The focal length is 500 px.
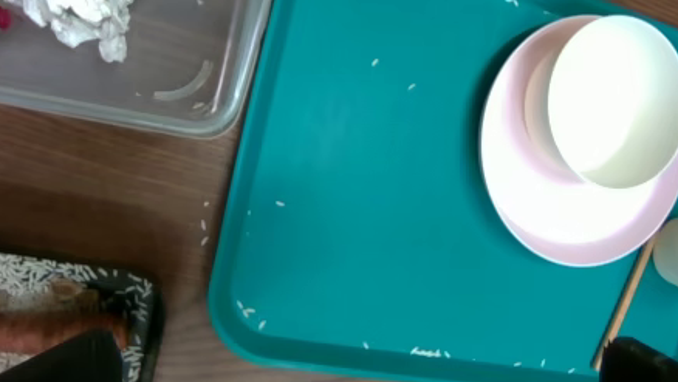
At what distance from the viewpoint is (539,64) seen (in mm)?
338

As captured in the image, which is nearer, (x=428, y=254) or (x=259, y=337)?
(x=259, y=337)

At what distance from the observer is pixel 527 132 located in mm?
361

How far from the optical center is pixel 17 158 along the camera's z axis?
0.993 feet

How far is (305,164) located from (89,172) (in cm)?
13.2

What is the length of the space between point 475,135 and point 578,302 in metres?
0.163

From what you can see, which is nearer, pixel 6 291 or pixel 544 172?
pixel 6 291

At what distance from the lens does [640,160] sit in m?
0.358

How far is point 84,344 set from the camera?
0.284ft

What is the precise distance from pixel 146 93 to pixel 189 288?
0.126 meters

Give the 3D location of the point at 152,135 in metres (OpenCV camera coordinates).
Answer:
(-0.116, -0.035, 0.318)

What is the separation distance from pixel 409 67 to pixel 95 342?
0.295 metres

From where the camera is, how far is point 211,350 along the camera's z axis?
0.339m

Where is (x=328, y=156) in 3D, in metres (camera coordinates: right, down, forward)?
(-0.006, -0.023, 0.340)

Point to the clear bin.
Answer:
(222, 68)

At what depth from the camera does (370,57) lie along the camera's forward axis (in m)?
0.339

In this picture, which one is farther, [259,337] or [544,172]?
[544,172]

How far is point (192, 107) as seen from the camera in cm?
31.6
